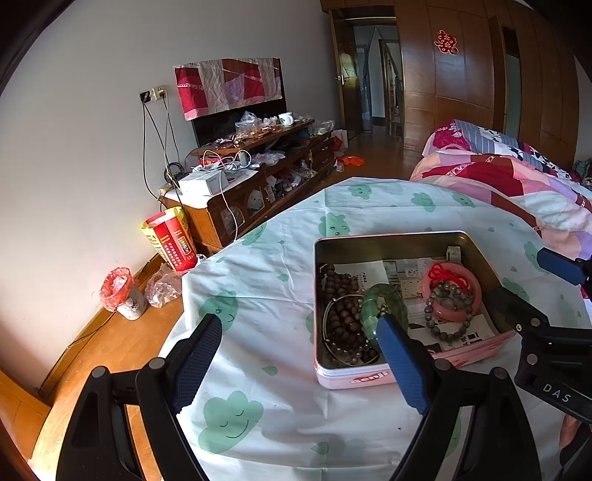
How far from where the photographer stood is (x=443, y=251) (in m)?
0.26

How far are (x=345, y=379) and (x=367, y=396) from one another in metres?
0.03

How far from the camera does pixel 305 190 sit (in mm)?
1697

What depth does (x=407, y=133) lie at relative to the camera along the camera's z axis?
244.9 cm

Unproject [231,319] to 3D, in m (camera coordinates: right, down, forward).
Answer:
(-0.069, 0.067, 0.221)

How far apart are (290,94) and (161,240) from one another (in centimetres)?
172.0

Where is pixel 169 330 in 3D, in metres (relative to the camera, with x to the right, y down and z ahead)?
(-0.618, 0.364, 0.923)

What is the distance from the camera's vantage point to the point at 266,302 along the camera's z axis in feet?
0.79

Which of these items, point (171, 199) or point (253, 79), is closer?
point (171, 199)

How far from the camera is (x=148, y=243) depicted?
1177mm

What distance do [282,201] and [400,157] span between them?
1.83 metres

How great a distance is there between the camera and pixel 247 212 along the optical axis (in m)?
1.24

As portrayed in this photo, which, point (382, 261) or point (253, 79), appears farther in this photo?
point (253, 79)

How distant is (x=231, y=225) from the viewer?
3.812 ft

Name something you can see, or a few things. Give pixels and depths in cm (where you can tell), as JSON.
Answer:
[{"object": "red-lined bin", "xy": [123, 292], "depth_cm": 86.4}, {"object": "cluttered wooden cabinet", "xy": [259, 178]}, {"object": "red bag", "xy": [174, 240], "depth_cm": 109.2}]

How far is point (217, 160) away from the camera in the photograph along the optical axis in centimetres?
117.8

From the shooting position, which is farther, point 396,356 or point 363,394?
point 363,394

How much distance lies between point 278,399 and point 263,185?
1.28m
